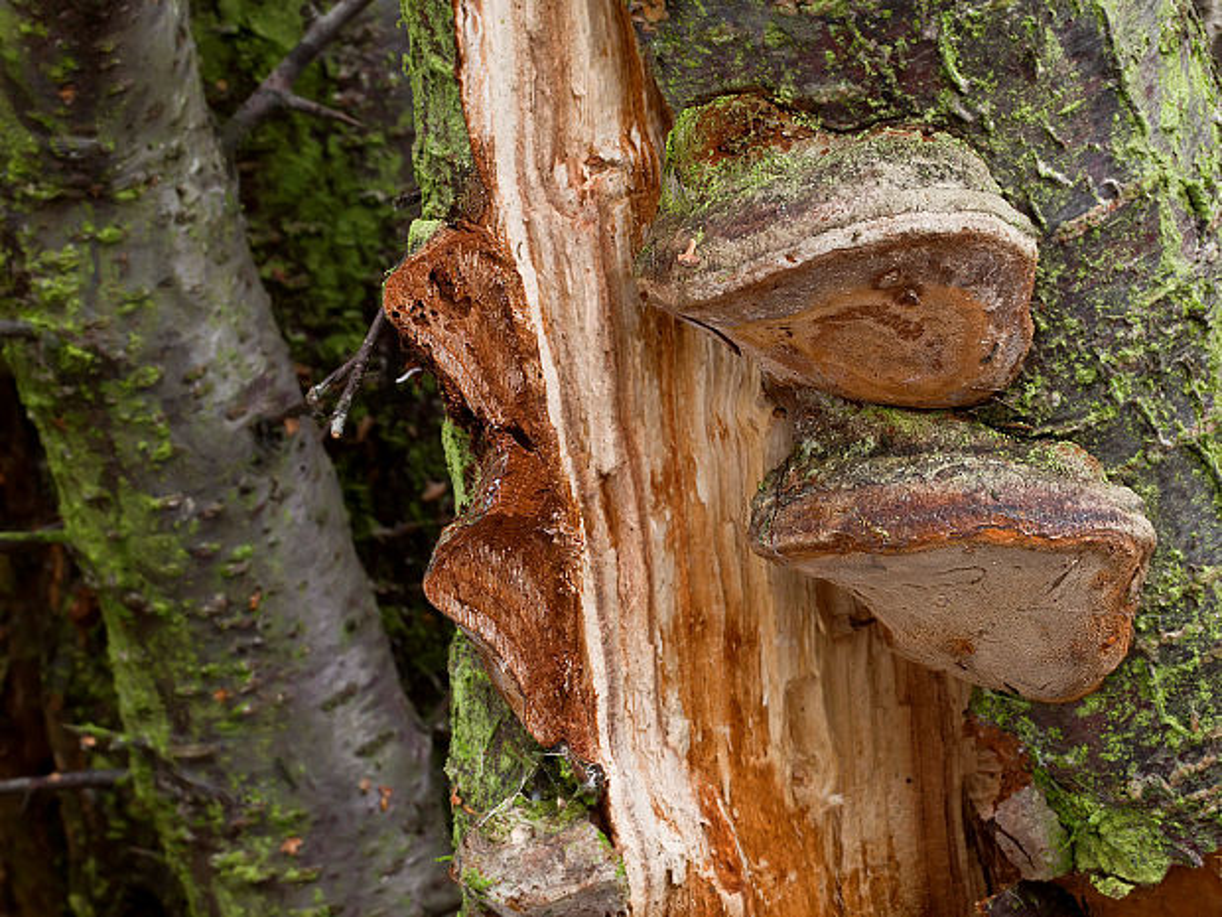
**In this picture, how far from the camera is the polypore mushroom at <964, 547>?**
36.6cm

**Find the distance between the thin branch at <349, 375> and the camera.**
48.1cm

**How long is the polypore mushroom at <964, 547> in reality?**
8.1cm

